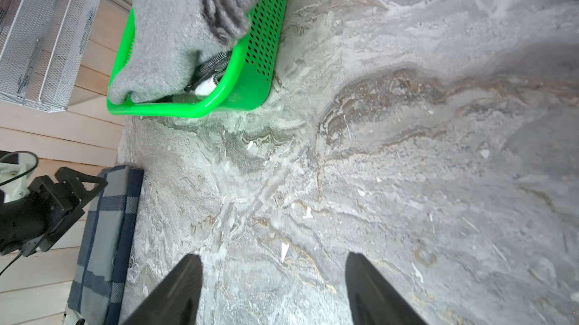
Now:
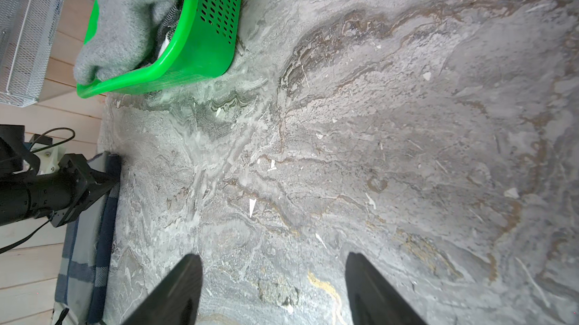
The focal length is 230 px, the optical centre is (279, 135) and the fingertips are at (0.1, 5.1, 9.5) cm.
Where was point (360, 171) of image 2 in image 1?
[406, 239]
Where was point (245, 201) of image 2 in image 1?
[277, 244]
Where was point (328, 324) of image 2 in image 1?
out of view
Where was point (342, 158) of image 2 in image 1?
[386, 221]
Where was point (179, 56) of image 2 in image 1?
[224, 100]
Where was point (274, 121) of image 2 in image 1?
[311, 167]
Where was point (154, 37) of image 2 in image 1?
[195, 73]
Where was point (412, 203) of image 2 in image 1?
[465, 285]
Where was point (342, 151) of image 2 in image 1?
[387, 214]
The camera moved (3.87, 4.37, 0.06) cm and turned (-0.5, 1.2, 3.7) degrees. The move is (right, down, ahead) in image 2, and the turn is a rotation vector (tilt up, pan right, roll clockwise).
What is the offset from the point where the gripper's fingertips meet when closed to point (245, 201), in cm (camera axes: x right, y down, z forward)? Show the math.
In image 1: (277, 244)
Lens distortion: small, but non-square pixels can throw off triangulation
Estimated depth ≈ 26.7 cm
Right of the camera ≈ -3.9 cm
Down from the camera ≈ 7.1 cm
From the fingertips = (right, down, depth) − fingertips = (-3.9, 7.1, 26.7) − (0.1, 5.1, 9.5) = (-4.0, 2.0, 17.2) cm
Between the fingers? no
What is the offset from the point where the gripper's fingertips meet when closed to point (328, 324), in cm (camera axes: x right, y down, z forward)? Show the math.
In image 1: out of view, so can't triangulate
Estimated depth ≈ 18.8 cm
Right of the camera ≈ 4.1 cm
Down from the camera ≈ 14.4 cm
From the fingertips = (right, down, depth) − fingertips = (4.1, 14.4, 18.8) − (0.1, 5.1, 9.5) = (4.0, 9.3, 9.3) cm
Between the fingers? no
